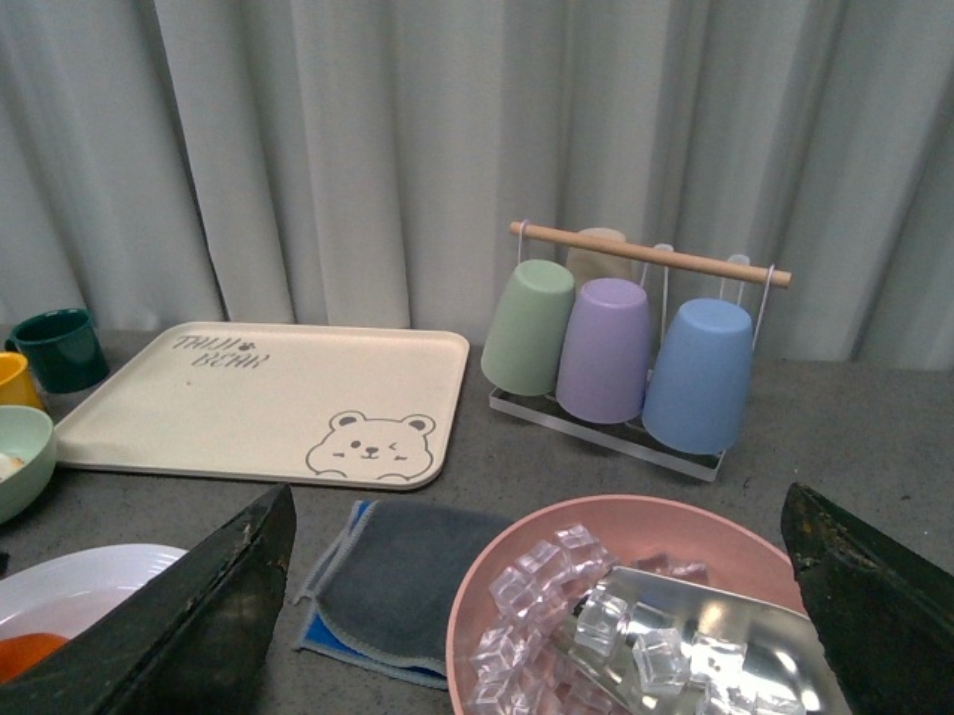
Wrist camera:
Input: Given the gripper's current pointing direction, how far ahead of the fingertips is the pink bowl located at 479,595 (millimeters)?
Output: 138 millimeters
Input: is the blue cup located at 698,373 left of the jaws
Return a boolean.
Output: False
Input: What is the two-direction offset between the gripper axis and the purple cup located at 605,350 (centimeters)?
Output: 9.3 centimeters right, 15.7 centimeters down
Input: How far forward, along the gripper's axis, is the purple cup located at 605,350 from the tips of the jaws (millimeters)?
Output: 339 millimeters
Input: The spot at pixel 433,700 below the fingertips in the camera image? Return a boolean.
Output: True
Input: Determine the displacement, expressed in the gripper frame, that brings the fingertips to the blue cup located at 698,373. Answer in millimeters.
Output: 154 millimeters right, 154 millimeters down, 300 millimeters forward
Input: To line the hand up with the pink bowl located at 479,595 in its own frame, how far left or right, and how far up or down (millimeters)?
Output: 8 millimeters left, 197 millimeters down
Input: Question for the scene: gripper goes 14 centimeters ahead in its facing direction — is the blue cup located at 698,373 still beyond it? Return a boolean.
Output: True
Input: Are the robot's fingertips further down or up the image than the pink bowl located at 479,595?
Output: Up
